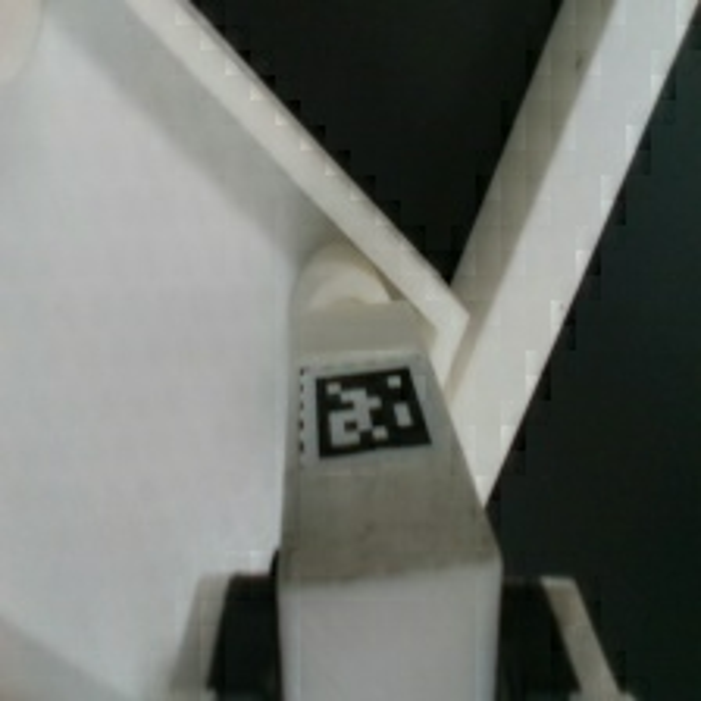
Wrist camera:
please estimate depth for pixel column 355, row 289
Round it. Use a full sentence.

The depth of pixel column 355, row 289 is 14 cm.

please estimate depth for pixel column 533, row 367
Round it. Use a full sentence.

The depth of pixel column 533, row 367 is 15 cm.

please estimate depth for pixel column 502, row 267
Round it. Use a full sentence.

The depth of pixel column 502, row 267 is 14 cm.

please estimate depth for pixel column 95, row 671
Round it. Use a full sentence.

The depth of pixel column 95, row 671 is 18 cm.

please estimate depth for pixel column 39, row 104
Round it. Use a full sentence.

The depth of pixel column 39, row 104 is 14 cm.

